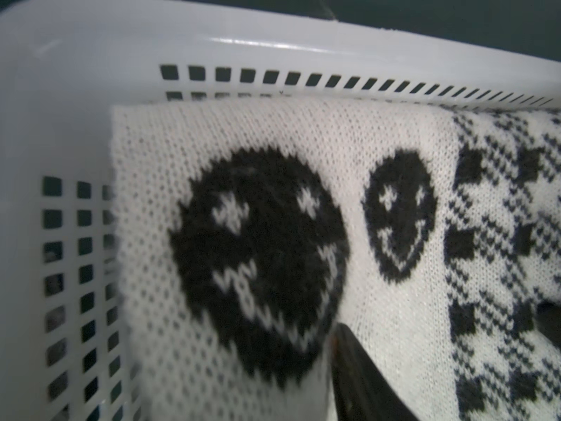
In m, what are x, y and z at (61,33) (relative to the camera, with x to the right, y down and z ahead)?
(-0.068, -0.051, 0.072)

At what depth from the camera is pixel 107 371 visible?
0.101 metres

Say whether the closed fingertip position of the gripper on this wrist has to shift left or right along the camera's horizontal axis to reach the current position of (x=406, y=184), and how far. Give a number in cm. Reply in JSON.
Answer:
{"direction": "right", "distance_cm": 6.6}

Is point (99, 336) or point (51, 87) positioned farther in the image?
point (99, 336)

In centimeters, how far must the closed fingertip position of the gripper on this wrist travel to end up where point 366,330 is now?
5.1

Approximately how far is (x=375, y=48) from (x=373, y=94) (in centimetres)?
2.2

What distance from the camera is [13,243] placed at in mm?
68

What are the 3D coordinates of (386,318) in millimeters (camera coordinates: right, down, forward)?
(58, 54, 128)

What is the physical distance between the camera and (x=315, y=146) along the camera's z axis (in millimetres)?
105

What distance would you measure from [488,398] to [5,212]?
24.6 cm

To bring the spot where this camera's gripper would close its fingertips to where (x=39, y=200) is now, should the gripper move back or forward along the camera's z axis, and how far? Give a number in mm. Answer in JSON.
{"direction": "back", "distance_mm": 21}

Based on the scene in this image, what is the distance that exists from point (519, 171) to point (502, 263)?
53 millimetres

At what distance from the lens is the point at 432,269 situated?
5.39 inches

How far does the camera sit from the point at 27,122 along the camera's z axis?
7.2 centimetres

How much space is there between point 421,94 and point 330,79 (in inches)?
2.30

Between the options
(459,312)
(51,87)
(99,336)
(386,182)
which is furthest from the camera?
(459,312)

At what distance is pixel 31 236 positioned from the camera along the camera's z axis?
72 mm

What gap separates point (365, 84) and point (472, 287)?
0.129 metres

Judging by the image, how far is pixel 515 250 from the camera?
0.470 ft

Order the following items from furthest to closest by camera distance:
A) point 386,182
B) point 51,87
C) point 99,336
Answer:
1. point 386,182
2. point 99,336
3. point 51,87

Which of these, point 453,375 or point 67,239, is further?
point 453,375

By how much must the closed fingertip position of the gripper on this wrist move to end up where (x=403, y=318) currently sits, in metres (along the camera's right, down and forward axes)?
(0.067, 0.008, 0.036)

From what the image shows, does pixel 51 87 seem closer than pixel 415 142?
Yes

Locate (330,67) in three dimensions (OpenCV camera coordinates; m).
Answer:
(0.022, -0.059, 0.101)

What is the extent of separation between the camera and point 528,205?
14.0 centimetres

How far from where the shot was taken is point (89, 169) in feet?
0.306

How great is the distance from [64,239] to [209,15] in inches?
3.54
